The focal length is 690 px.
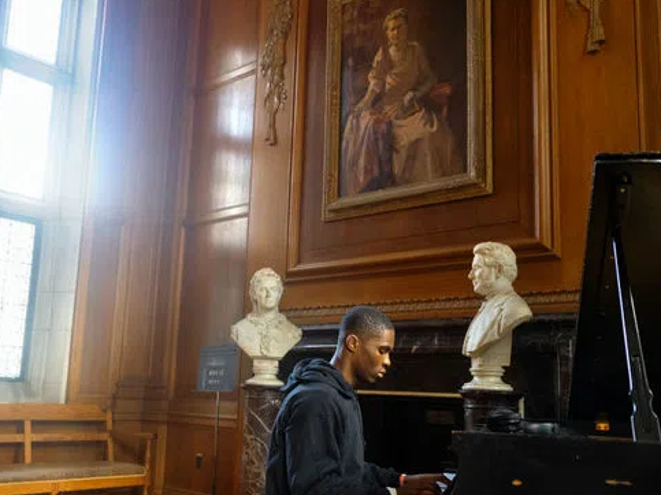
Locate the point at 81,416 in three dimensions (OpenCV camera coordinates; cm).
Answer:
(-193, 131, 529)

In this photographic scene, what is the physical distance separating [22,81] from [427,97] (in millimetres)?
3480

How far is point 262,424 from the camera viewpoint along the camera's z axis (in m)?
4.38

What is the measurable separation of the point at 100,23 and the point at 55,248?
2.01 metres

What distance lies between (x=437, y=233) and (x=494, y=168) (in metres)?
0.53

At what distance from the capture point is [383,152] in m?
4.75

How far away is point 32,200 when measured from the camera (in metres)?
5.71

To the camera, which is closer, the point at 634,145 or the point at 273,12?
the point at 634,145

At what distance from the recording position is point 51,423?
5205 mm

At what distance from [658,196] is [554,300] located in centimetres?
188

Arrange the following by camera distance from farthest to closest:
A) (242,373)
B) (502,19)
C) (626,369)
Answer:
(242,373), (502,19), (626,369)

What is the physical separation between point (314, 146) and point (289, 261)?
34.9 inches

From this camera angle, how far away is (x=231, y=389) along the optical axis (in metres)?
4.41

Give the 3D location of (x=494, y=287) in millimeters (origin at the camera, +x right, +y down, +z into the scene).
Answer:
(850, 211, 3617)

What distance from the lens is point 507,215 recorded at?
162 inches

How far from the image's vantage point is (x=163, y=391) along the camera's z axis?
5.74 metres

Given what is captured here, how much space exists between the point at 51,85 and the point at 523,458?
5547 millimetres

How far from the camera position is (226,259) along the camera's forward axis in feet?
18.4

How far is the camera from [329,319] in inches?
187

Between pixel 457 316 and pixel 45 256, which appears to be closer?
pixel 457 316

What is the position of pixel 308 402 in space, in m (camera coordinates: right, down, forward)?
(-0.06, 0.46, 2.03)

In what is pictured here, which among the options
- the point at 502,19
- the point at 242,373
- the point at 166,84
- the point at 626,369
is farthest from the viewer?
the point at 166,84

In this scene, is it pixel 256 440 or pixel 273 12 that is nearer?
pixel 256 440
